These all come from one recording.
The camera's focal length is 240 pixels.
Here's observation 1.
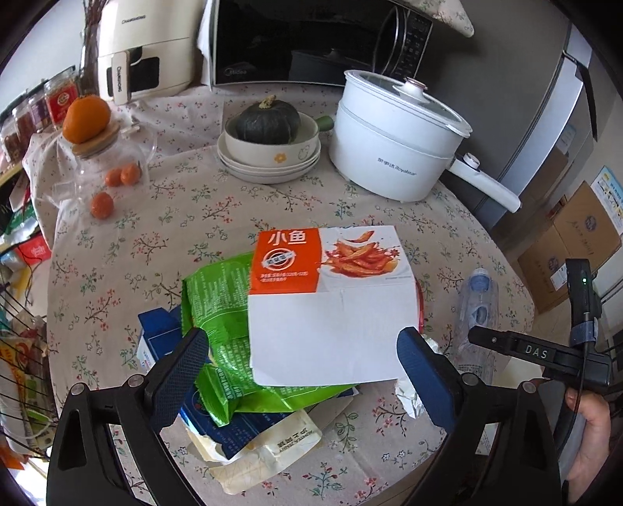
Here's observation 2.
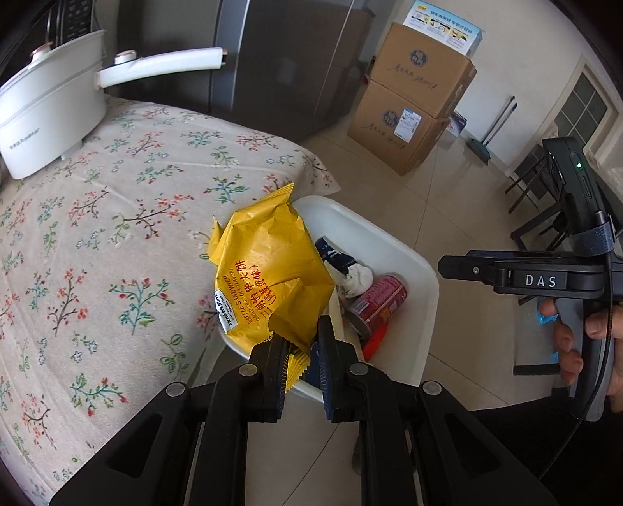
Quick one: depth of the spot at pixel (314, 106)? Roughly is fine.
Roughly 682 millimetres from the viewpoint.
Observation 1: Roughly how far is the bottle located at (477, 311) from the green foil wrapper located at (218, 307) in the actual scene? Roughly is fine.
I'd say 305 millimetres.
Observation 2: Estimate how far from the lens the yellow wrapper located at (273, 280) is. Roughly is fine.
It's about 111 millimetres away.
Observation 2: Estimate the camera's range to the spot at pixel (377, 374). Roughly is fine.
Roughly 72 millimetres from the viewpoint.
